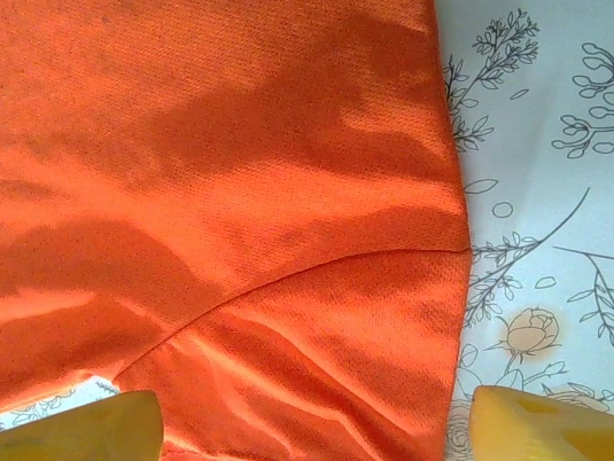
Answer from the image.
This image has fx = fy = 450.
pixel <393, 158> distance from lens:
154 mm
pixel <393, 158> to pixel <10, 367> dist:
246 mm
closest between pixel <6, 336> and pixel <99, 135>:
pixel <99, 135>
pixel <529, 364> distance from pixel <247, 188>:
127 mm
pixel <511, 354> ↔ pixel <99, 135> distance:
191 mm
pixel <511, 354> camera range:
166 mm
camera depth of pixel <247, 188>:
178 mm
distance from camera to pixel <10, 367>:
254 mm
